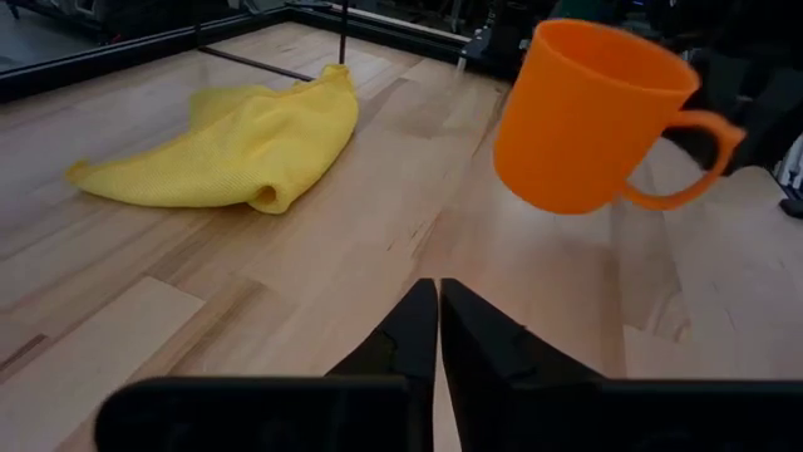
Moving sideways at a steady speed, the orange mug would exit the picture quickest by heading which way, right or left?

Right

If the gripper closed right now aiming at the orange mug, on which side of the orange mug, from the camera's view, would the gripper close, left or right?

Left

